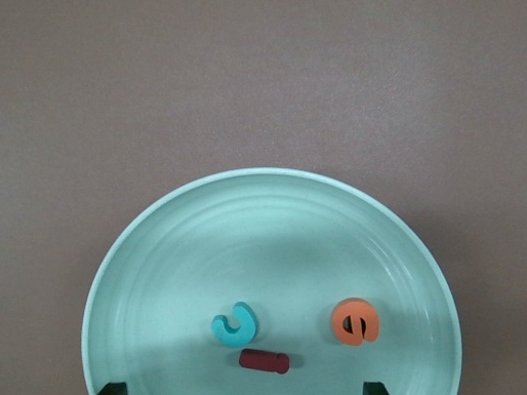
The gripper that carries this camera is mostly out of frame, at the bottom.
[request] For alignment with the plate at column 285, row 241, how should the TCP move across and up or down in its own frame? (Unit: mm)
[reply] 18 millimeters to the right; 57 millimeters up.
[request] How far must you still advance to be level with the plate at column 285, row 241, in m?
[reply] 0.060 meters.
